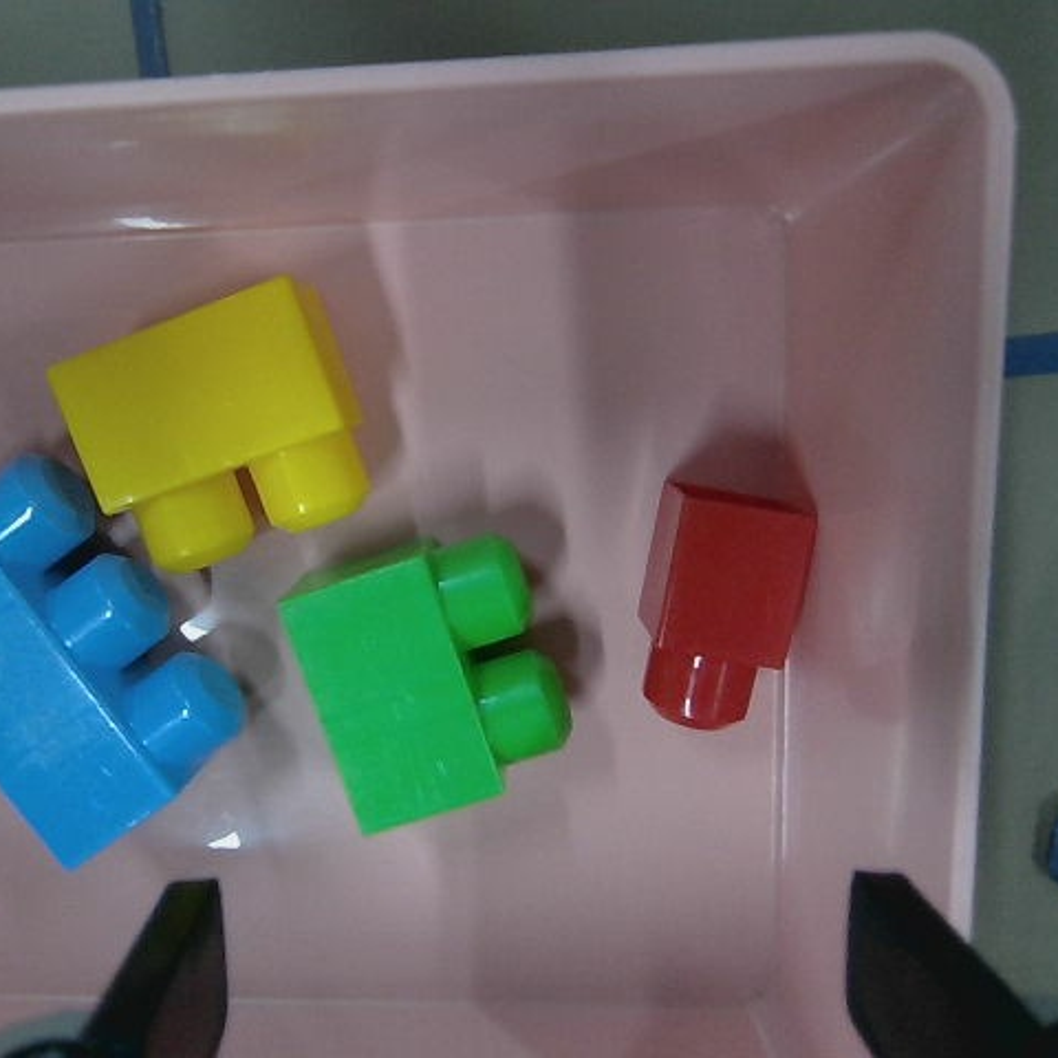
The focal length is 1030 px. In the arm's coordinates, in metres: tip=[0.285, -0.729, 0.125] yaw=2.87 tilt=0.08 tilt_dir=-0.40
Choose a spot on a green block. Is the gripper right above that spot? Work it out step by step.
Green block: pixel (428, 717)
Going straight down, the gripper lands at: (534, 726)
Error right in the picture ~ -0.026 m
Error up in the picture ~ 0.003 m
Picture right, in the arm's axes = (cos(yaw), sin(yaw)) = (cos(2.87), sin(2.87)) = (-0.963, 0.268)
Picture up, in the arm's axes = (-sin(yaw), cos(yaw)) = (-0.268, -0.963)
Move = error right * picture right + error up * picture up = -0.026 * (-0.963, 0.268) + 0.003 * (-0.268, -0.963) = (0.024, -0.010) m
New position = tip + move = (0.285, -0.729) + (0.024, -0.010) = (0.309, -0.739) m
Distance to move = sqrt(0.024**2 + (-0.010)**2) = 0.026 m
Lined up (within 0.02 m)? 0.026 >= 0.02, so no
